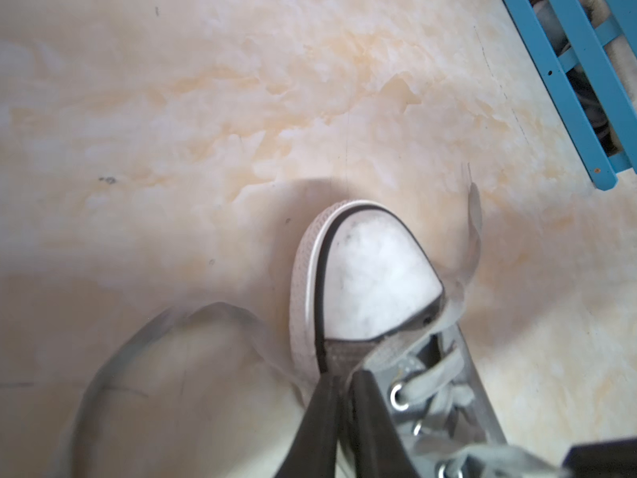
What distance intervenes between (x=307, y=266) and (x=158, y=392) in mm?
72

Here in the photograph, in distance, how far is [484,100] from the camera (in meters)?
0.260

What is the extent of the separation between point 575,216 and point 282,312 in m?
0.341

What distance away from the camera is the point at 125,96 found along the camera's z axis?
0.440ft

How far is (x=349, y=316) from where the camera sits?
0.105m

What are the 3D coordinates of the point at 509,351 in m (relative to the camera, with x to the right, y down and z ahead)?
(0.140, 0.077, 0.184)

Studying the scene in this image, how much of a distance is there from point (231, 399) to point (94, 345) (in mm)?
53

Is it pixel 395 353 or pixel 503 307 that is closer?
pixel 395 353

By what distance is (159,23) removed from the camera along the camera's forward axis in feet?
0.492

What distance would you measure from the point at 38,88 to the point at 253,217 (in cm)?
9.8

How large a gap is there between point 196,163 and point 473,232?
19.5 centimetres

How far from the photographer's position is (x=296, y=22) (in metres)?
0.187

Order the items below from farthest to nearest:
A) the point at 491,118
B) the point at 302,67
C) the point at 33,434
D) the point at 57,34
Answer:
the point at 491,118 → the point at 302,67 → the point at 57,34 → the point at 33,434

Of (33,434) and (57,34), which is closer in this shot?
(33,434)

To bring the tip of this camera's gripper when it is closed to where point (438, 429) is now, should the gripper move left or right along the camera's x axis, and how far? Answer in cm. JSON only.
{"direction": "right", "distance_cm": 3.8}

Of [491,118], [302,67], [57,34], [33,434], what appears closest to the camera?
[33,434]

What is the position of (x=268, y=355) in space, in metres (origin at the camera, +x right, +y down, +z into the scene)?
(-0.022, 0.050, 0.127)

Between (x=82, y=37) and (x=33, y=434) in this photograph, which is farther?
(x=82, y=37)

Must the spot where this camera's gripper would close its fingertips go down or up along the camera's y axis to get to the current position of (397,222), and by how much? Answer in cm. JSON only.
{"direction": "up", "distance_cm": 5.7}

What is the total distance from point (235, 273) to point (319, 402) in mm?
73

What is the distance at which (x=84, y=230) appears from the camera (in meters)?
0.115

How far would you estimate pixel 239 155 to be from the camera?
147 millimetres

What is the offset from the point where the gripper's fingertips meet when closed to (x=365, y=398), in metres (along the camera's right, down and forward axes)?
(0.004, -0.006, -0.018)

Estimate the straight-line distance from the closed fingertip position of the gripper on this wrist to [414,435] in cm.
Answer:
3.3

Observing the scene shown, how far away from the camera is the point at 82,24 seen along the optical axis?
136 millimetres

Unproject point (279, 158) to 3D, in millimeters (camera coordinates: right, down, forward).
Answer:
(-21, -43, 156)

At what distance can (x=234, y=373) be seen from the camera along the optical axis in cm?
12.1
